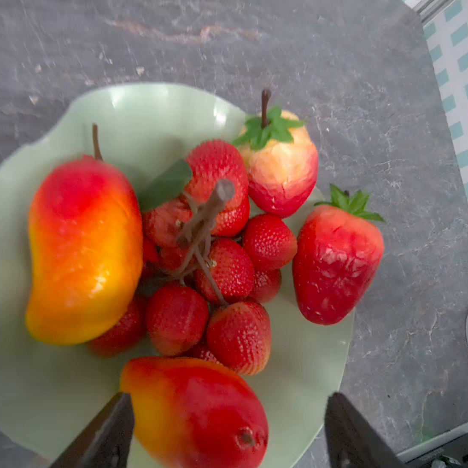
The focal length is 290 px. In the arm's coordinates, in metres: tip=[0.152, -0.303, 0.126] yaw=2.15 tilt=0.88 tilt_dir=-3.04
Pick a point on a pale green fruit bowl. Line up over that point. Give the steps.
Pale green fruit bowl: pixel (42, 387)
Where the gripper would land: (207, 406)
Error right in the picture ≈ -0.052 m
Error up in the picture ≈ 0.002 m
Picture right, in the arm's axes = (cos(yaw), sin(yaw)) = (cos(2.15), sin(2.15)) = (-0.547, 0.837)
Picture up, in the arm's axes = (-sin(yaw), cos(yaw)) = (-0.837, -0.547)
Move = error right * picture right + error up * picture up = -0.052 * (-0.547, 0.837) + 0.002 * (-0.837, -0.547) = (0.027, -0.045) m
Goal = tip + move = (0.152, -0.303) + (0.027, -0.045) = (0.179, -0.348) m
Length of the move = sqrt(0.027^2 + (-0.045)^2) = 0.052 m
Lined up to begin with (within 0.02 m)? 0.052 >= 0.02, so no
